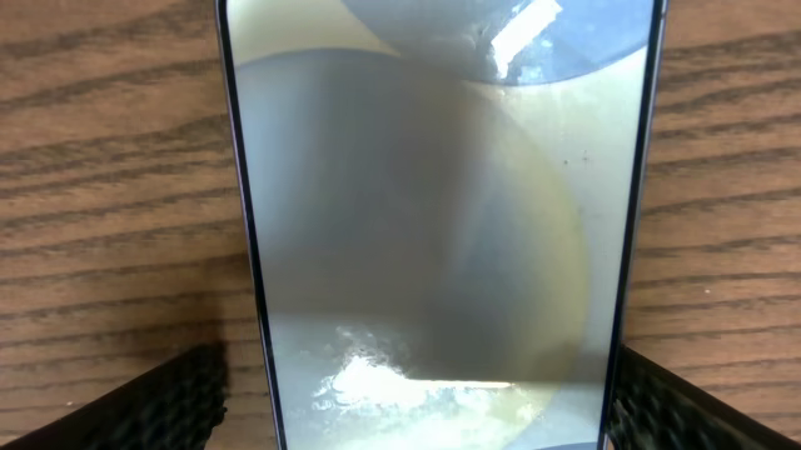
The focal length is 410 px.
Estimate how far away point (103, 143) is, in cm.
8.3
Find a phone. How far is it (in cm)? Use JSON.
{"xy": [441, 118], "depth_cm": 7.9}
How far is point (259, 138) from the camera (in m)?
0.08
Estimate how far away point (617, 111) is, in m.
0.08
